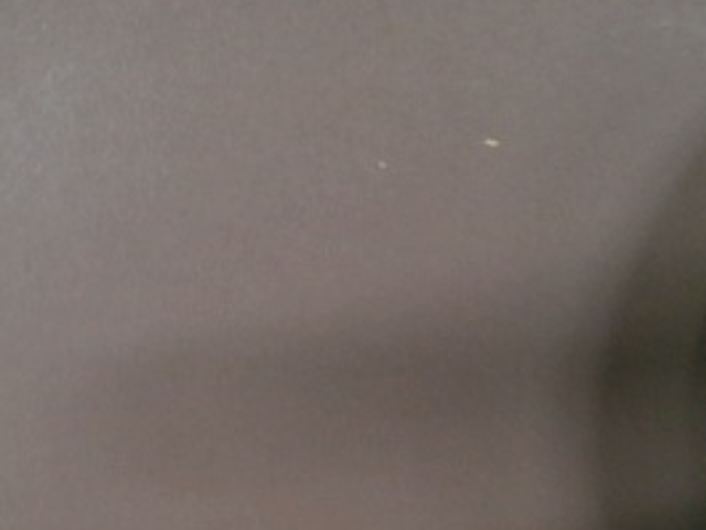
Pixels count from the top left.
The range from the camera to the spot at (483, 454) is 23 cm.
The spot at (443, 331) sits 23 cm from the camera.
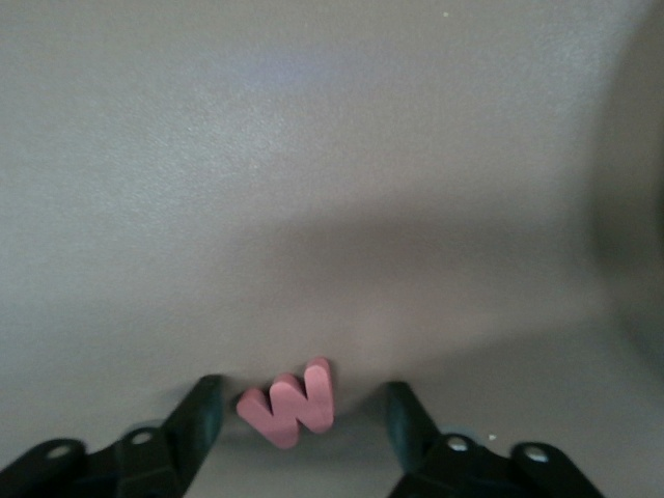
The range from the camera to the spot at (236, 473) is 16 cm.
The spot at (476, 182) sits 14 cm from the camera.
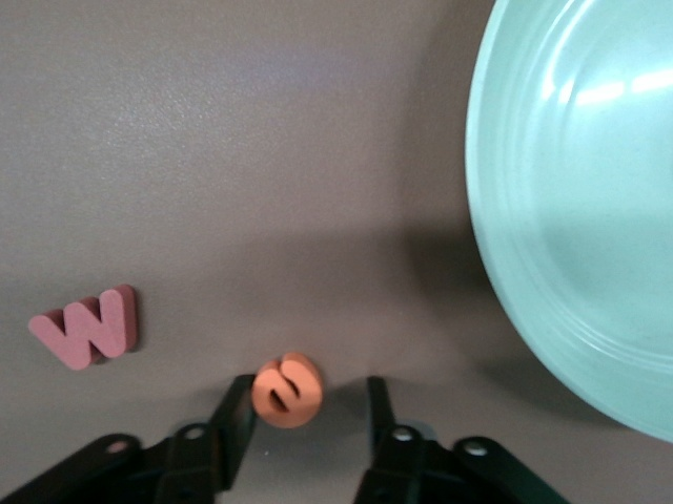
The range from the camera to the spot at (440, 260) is 15 cm.
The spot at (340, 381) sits 15 cm from the camera.
